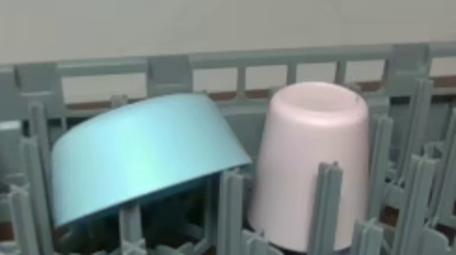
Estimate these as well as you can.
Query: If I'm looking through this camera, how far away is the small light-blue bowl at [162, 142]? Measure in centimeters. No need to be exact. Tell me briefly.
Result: Looking through the camera, the small light-blue bowl at [162, 142] is about 30 cm away.
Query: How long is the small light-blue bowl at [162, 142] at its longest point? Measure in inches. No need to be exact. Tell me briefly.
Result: The actual length of the small light-blue bowl at [162, 142] is close to 4 in.
